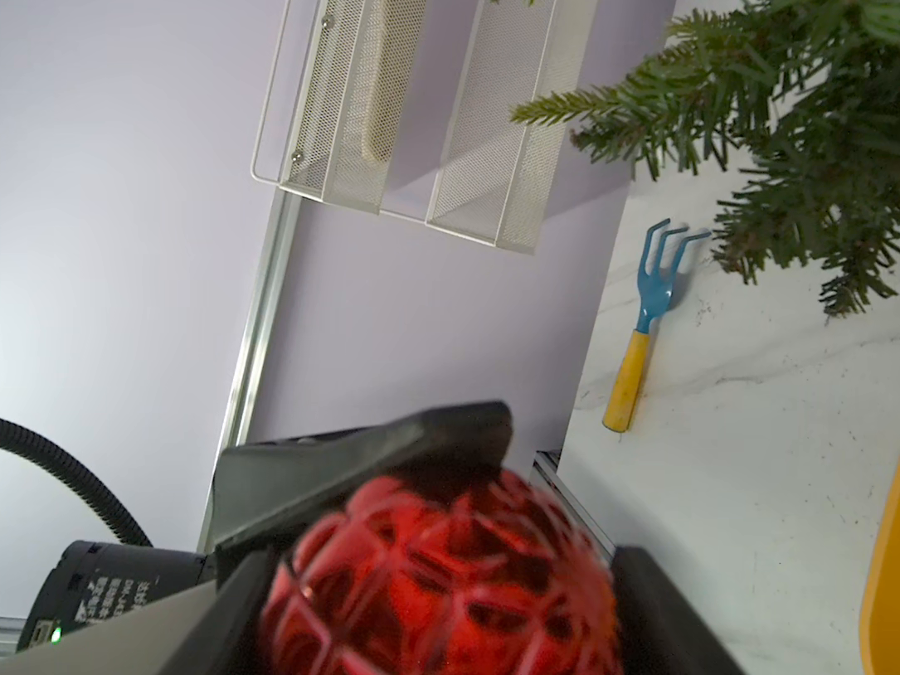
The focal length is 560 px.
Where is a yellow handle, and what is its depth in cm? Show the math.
Position in the image: (626, 389)
Opposite edges: (614, 429), (643, 334)
Size in pixels = √((643 - 614)² + (429 - 334)²) = 99 px
True size ≈ 9.7 cm
Distance = focal length × true size / size in pixels = 560 × 9.7 / 99 = 54.9 cm
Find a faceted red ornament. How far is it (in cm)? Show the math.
Position in the image: (438, 624)
Opposite edges: (260, 619), (615, 619)
Size in pixels = 615 - 260 = 355 px
True size ≈ 4.7 cm
Distance = focal length × true size / size in pixels = 560 × 4.7 / 355 = 7.4 cm
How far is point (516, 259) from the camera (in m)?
0.699
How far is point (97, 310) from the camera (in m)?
0.612
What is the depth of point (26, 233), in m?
0.589
